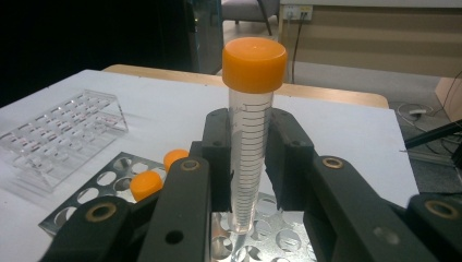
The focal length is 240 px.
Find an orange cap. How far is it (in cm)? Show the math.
Pixel: (146, 183)
Edges: (131, 191), (159, 177)
Apparent span = sqrt((159 - 131)**2 + (191 - 177)**2) = 31 px
Actual span ~ 2.0 cm
Depth = focal length * actual span / apparent span = 240 * 2.0 / 31 = 15.5 cm
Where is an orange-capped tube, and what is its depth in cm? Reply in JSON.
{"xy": [254, 56], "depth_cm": 7.0}
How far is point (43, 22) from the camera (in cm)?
107.3
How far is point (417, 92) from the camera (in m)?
1.915
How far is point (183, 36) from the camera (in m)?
1.592
